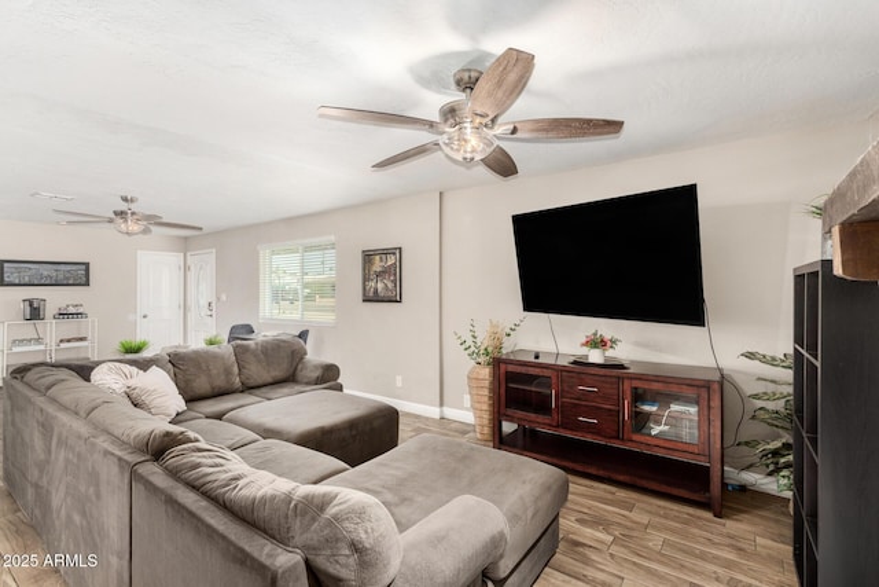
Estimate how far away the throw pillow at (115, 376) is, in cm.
266.8
